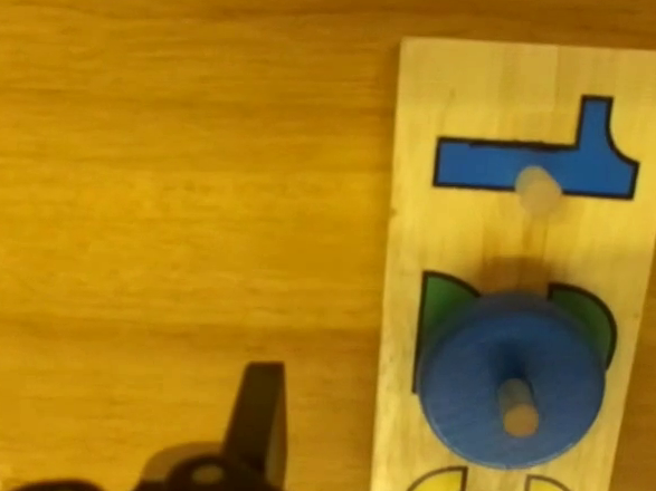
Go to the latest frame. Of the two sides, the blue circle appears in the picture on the right.
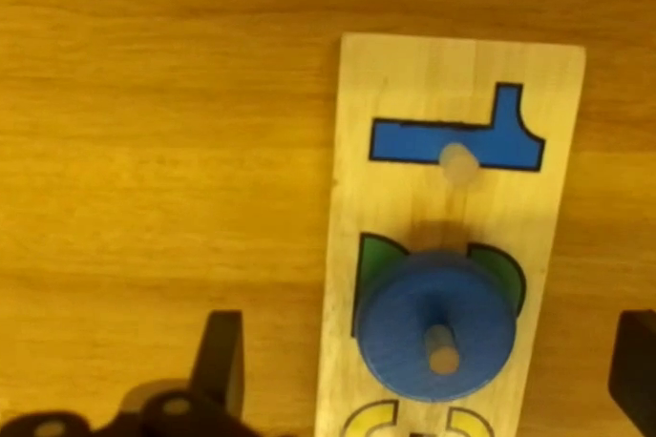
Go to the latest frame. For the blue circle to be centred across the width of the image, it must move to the left.
